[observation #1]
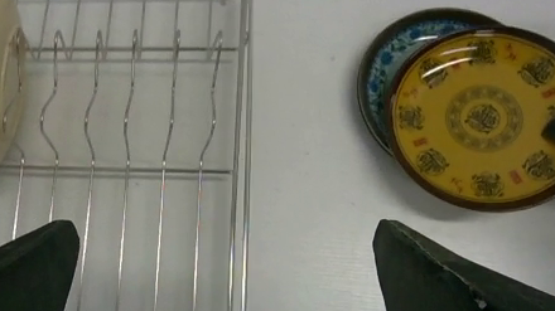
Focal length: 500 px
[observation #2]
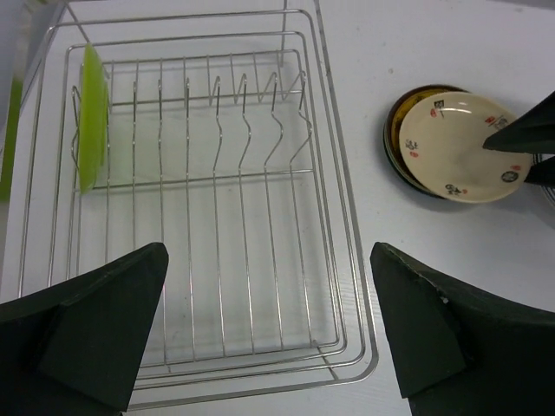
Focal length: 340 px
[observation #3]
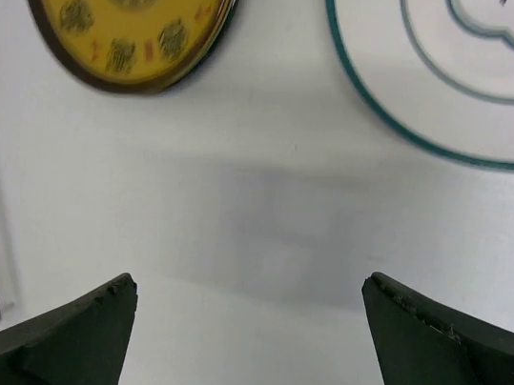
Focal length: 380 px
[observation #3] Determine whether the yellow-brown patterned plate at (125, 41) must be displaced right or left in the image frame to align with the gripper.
right
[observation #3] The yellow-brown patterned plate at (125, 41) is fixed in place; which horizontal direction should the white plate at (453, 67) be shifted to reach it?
left
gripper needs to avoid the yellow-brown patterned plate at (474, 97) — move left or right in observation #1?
left
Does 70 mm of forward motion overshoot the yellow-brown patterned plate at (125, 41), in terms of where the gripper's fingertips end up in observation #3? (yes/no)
no
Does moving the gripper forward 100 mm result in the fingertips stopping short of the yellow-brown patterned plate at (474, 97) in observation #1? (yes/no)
yes
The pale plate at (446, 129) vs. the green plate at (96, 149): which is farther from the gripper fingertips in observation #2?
the pale plate
